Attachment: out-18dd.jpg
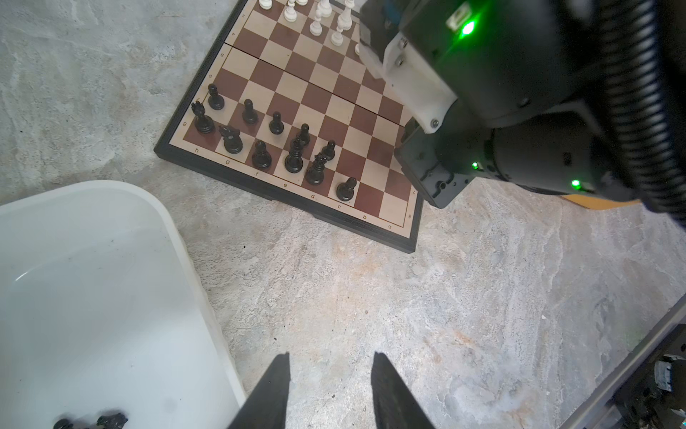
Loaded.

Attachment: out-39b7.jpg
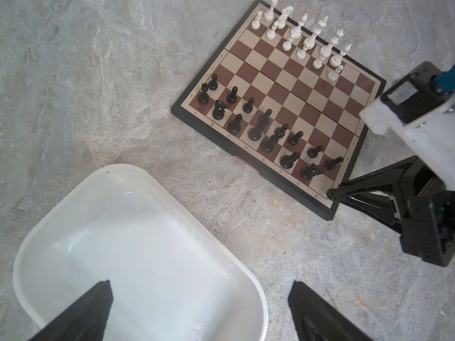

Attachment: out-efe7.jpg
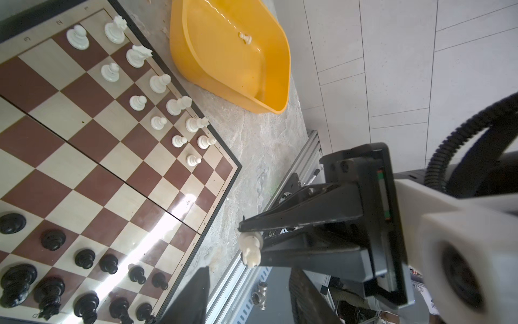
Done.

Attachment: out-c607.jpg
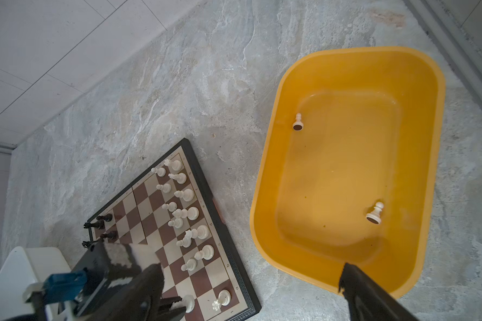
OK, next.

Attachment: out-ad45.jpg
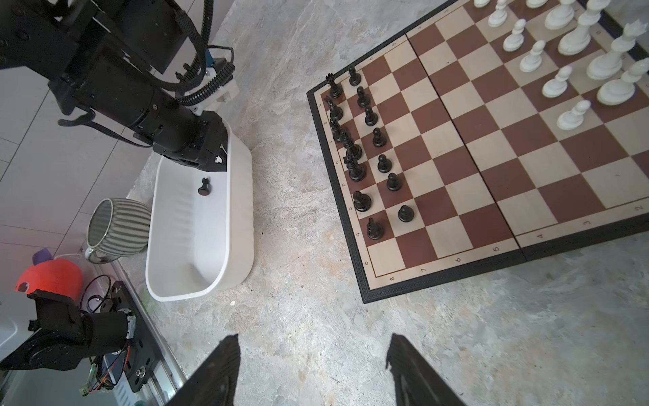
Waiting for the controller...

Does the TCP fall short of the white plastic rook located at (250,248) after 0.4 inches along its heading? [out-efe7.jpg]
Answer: Yes.
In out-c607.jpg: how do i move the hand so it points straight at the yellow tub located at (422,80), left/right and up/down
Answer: Right: 7 inches / up: 3 inches.
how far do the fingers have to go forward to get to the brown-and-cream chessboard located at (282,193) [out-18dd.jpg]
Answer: 7 inches.
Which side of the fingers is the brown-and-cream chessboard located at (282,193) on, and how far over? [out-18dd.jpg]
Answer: Left: 2 inches.
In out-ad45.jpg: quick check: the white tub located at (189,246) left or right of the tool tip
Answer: Left.
